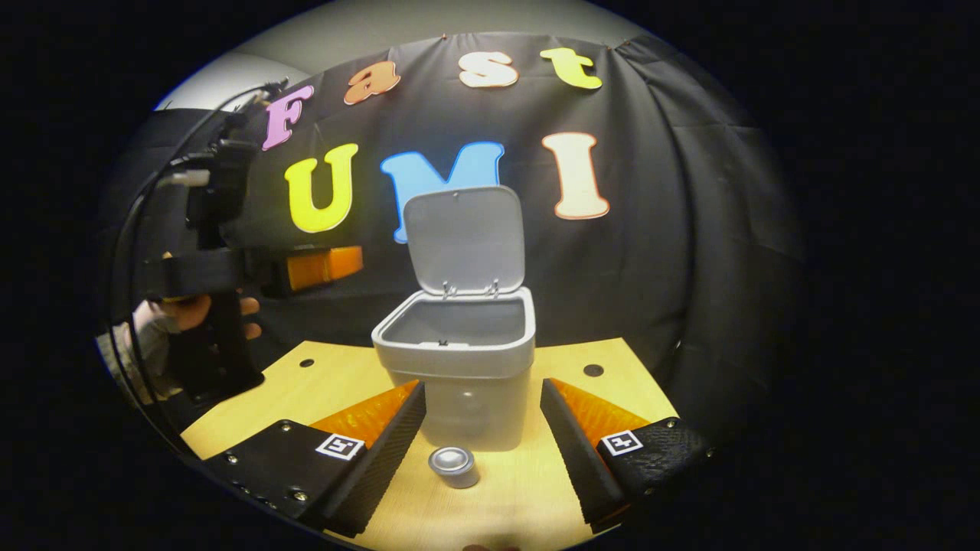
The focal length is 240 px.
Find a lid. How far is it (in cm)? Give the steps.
Position in the image: (464, 223)
Opposite edges: (408, 246), (523, 237)
Size in the image = sqrt((523 - 408)**2 + (246 - 237)**2) = 115 px
Physical size ~ 20.0 cm
Depth = focal length * physical size / size in the image = 240 * 20.0 / 115 = 41.7 cm
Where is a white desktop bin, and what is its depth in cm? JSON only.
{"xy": [419, 337], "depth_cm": 43.7}
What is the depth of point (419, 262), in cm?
42.7
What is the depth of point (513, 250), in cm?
40.2
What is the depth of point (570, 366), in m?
0.60
